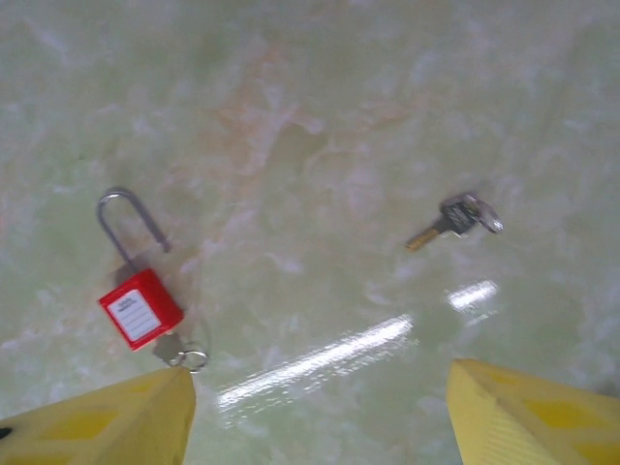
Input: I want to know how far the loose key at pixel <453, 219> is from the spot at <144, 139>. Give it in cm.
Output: 21.2 cm
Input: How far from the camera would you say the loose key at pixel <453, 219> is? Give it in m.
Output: 0.238 m
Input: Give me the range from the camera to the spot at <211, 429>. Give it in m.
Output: 0.297 m
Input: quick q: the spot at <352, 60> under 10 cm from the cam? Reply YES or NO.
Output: NO
